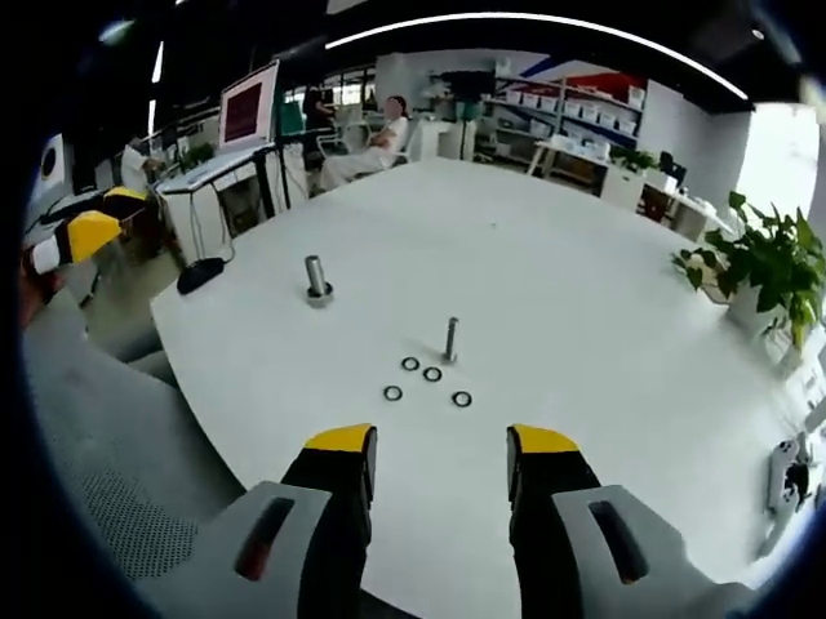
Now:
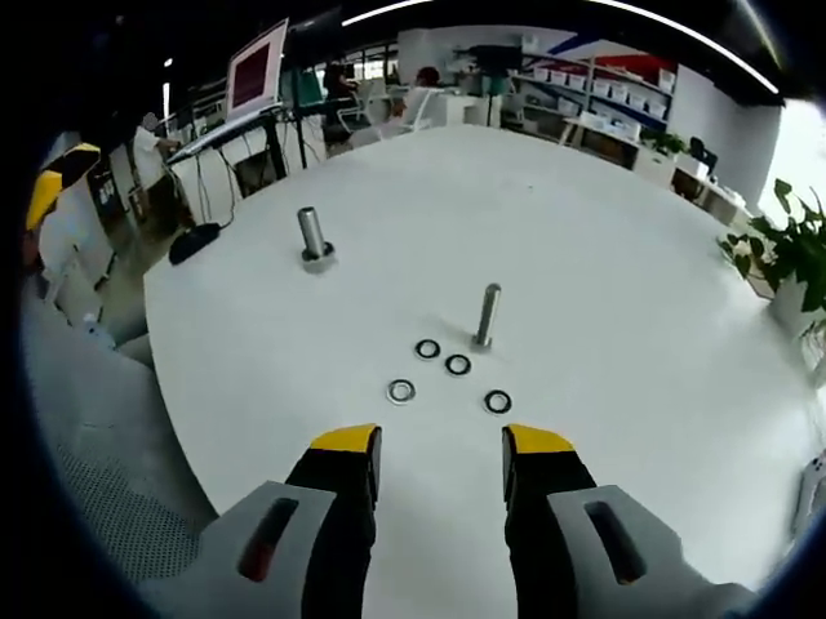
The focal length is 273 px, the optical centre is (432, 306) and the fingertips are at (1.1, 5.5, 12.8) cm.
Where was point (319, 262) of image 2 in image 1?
[321, 299]
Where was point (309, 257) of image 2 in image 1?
[312, 294]
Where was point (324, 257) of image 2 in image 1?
[325, 295]
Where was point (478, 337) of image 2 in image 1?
[446, 354]
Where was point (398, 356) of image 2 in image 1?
[388, 369]
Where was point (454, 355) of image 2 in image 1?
[430, 367]
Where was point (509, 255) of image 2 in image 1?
[482, 285]
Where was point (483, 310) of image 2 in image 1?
[448, 335]
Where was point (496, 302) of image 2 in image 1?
[456, 330]
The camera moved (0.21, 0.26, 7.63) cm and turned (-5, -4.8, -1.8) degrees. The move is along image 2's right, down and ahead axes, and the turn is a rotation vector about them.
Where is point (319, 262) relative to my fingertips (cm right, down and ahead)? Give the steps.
Same point in image 1: (321, 299)
Lens distortion: small
With the camera's turn undone = (321, 299) rotated by (5, 4.8, 1.8) degrees = (347, 273)
Shift in x = 347 - 319 = 28 px
Pixels from centre = 347 - 432 = -85 px
Depth = (focal length * move right - pixels from centre * move ahead) / shift = (273 * 0.21 - (-85) * 7.63) / 28 = (57.33 - (-648.55)) / 28 = 705.88 / 28 = 25.2 cm
Right of the camera ≈ -11.2 cm
Down from the camera ≈ -4.4 cm
Offset = (right, down, depth) - fingertips = (-11.2, -4.4, 25.2) - (1.1, 5.5, 12.8) = (-12.3, -9.9, 12.4) cm
Would the fingertips close on that exact spot? no
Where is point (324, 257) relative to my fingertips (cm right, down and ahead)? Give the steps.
Same point in image 1: (325, 295)
Lens distortion: small
With the camera's turn undone = (325, 295) rotated by (5, 4.8, 1.8) degrees = (351, 269)
Shift in x = 351 - 324 = 27 px
Pixels from centre = 351 - 432 = -81 px
Depth = (focal length * move right - pixels from centre * move ahead) / shift = (273 * 0.21 - (-81) * 7.63) / 27 = (57.33 - (-618.03)) / 27 = 675.36 / 27 = 25.0 cm
Right of the camera ≈ -10.6 cm
Down from the camera ≈ -4.9 cm
Offset = (right, down, depth) - fingertips = (-10.6, -4.9, 25.0) - (1.1, 5.5, 12.8) = (-11.7, -10.4, 12.2) cm
Would the fingertips close on that exact spot? no
